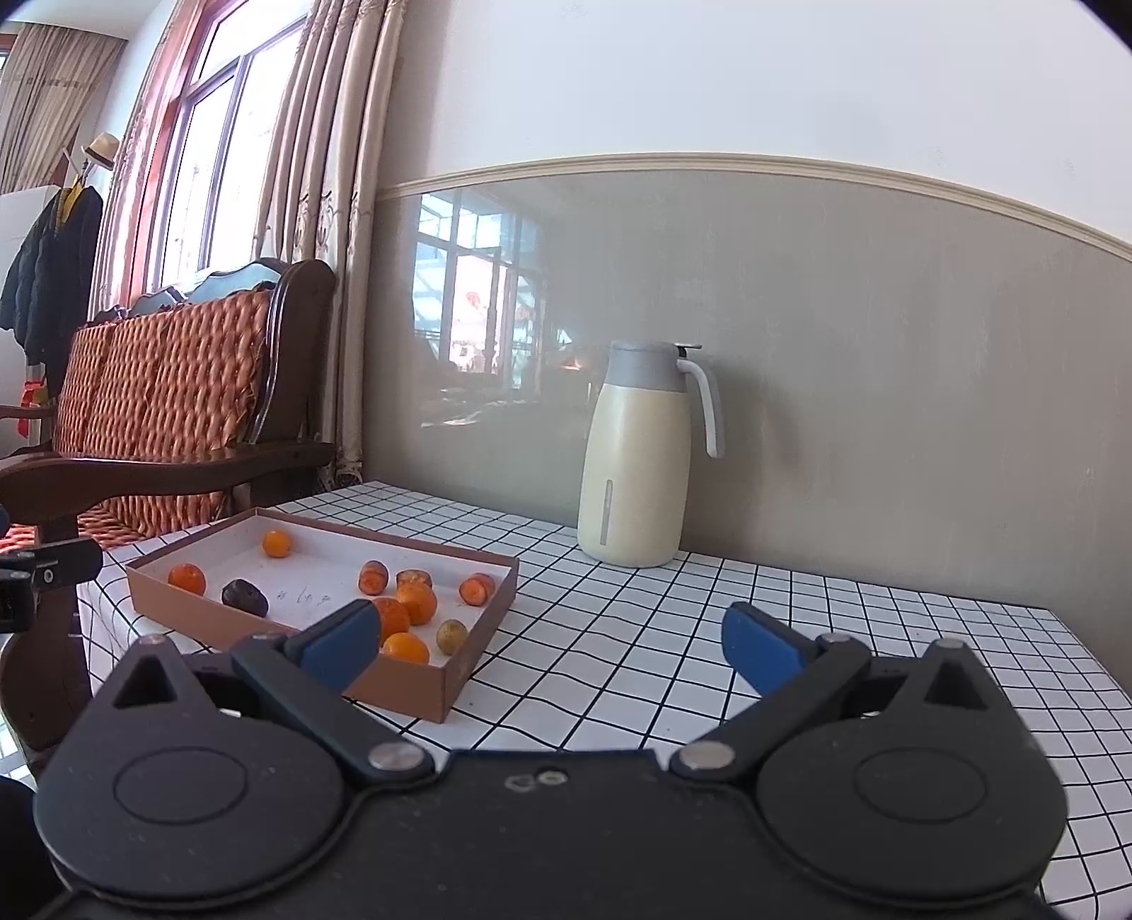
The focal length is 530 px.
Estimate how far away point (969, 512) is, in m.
0.560
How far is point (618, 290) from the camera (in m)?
0.732
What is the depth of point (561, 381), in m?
0.792
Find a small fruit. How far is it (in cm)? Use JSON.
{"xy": [186, 576], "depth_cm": 40.1}
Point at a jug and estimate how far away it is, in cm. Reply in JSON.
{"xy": [638, 451], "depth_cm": 61.1}
